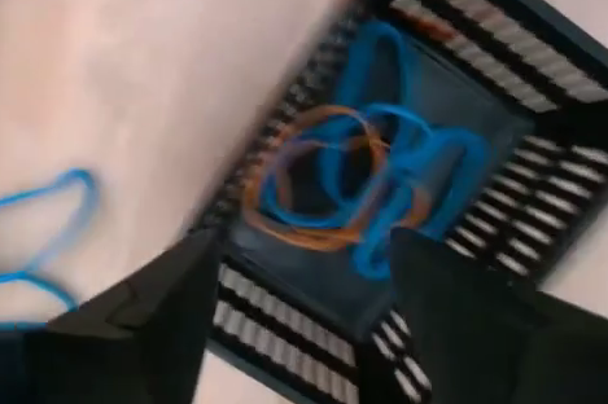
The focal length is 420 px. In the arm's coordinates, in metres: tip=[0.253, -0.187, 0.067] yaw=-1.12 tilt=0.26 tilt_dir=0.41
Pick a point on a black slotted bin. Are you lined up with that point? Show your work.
Black slotted bin: at (598, 113)
Where the gripper would land: (291, 203)
Offset right in the image ≈ 0.108 m
Offset up in the image ≈ 0.037 m
Image right, in the arm's axes = (cos(yaw), sin(yaw)) = (cos(-1.12), sin(-1.12)) = (0.436, -0.900)
Image up, in the arm's axes = (-sin(yaw), cos(yaw)) = (0.900, 0.436)
Move = offset right × image right + offset up × image up = 0.108 × (0.436, -0.900) + 0.037 × (0.900, 0.436) = (0.080, -0.081) m
Goal = tip + move = (0.253, -0.187) + (0.080, -0.081) = (0.333, -0.268) m
Distance to move = √(0.080² + (-0.081)²) = 0.114 m
Lined up (within 0.02 m)? 0.114 ≥ 0.02, so no
